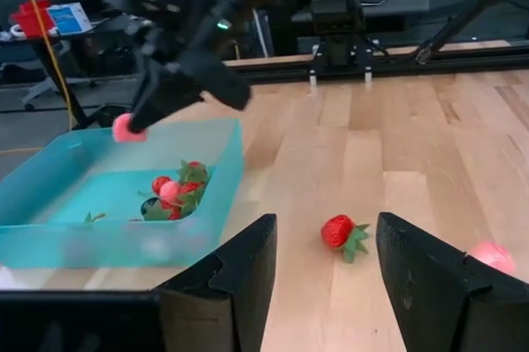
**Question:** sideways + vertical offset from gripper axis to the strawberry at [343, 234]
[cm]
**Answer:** right by 3.2, down by 9.7

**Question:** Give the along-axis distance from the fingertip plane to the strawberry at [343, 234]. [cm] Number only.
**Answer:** 16.2

